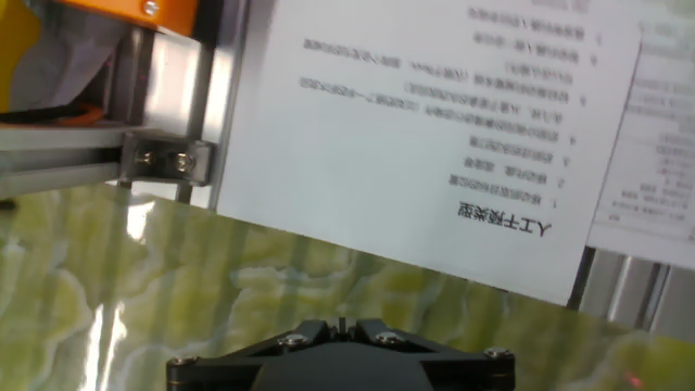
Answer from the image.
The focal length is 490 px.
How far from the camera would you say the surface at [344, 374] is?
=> The distance between the lens and the surface at [344, 374] is 0.105 m.
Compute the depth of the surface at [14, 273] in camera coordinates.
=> Seen from the camera, the surface at [14, 273] lies at a depth of 0.331 m.
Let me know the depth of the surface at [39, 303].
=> In this image, the depth of the surface at [39, 303] is roughly 0.333 m.
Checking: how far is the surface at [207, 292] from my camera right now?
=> The surface at [207, 292] sits 0.321 m from the camera.
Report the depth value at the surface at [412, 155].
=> The range from the camera to the surface at [412, 155] is 0.292 m.
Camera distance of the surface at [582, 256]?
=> The surface at [582, 256] sits 0.293 m from the camera.
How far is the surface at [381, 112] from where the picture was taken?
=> The picture puts the surface at [381, 112] at a depth of 0.290 m.
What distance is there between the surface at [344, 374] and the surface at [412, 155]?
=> The surface at [412, 155] lies at a distance from the surface at [344, 374] of about 0.200 m.
